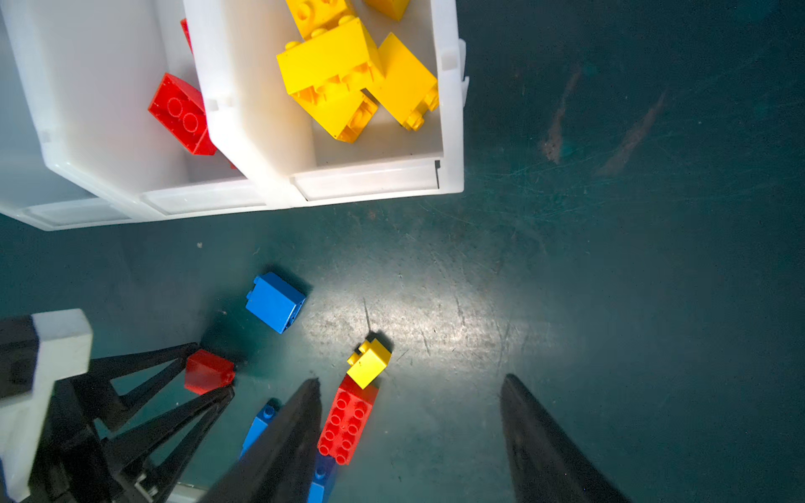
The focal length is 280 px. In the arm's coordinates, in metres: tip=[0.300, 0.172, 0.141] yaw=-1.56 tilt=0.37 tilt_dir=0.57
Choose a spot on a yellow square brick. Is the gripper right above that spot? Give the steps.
Yellow square brick: pixel (328, 67)
Where the gripper would land: (433, 276)
Error right in the image ~ -0.050 m
Error up in the image ~ 0.122 m
Image right, in the arm's axes = (cos(yaw), sin(yaw)) = (cos(-1.56), sin(-1.56)) = (0.011, -1.000)
Image up, in the arm's axes = (-sin(yaw), cos(yaw)) = (1.000, 0.011)
Move = error right * image right + error up * image up = -0.050 * (0.011, -1.000) + 0.122 * (1.000, 0.011) = (0.121, 0.051) m
Target = tip + move = (0.300, 0.172) + (0.121, 0.051) = (0.421, 0.223) m
Distance to move = sqrt(0.121**2 + 0.051**2) = 0.131 m
Lined up (within 0.02 m)? 0.131 >= 0.02, so no
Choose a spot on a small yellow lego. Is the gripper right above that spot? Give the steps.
Small yellow lego: pixel (370, 364)
Where the gripper would land: (433, 276)
Error right in the image ~ -0.050 m
Error up in the image ~ -0.067 m
Image right, in the arm's axes = (cos(yaw), sin(yaw)) = (cos(-1.56), sin(-1.56)) = (0.011, -1.000)
Image up, in the arm's axes = (-sin(yaw), cos(yaw)) = (1.000, 0.011)
Move = error right * image right + error up * image up = -0.050 * (0.011, -1.000) + (-0.067) * (1.000, 0.011) = (-0.068, 0.049) m
Target = tip + move = (0.300, 0.172) + (-0.068, 0.049) = (0.232, 0.221) m
Distance to move = sqrt((-0.068)**2 + 0.049**2) = 0.084 m
Lined up (within 0.02 m)? 0.084 >= 0.02, so no
